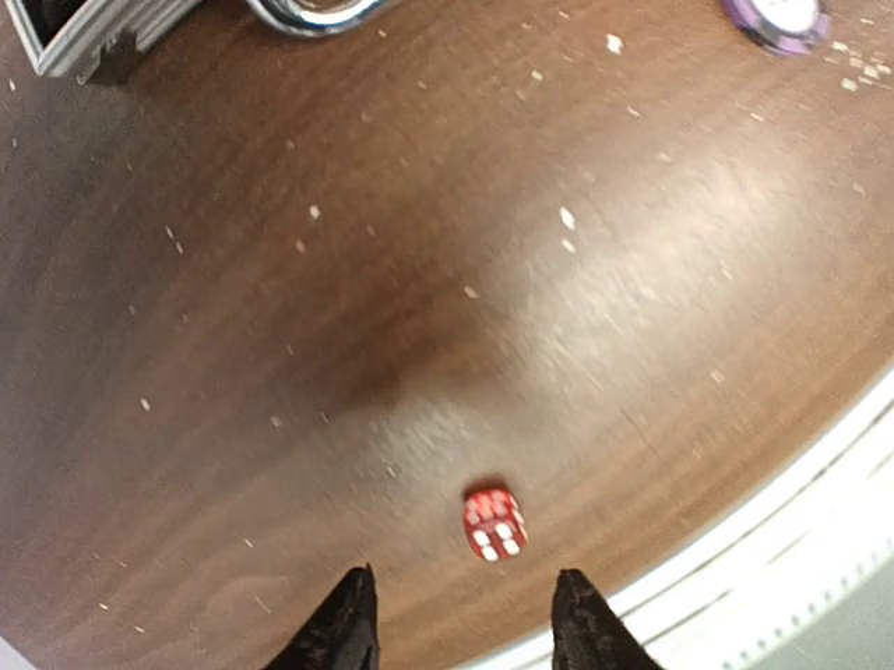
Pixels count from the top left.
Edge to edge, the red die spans 1.7 cm.
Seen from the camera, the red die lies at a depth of 13.6 cm.
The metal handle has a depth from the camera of 8.9 cm.
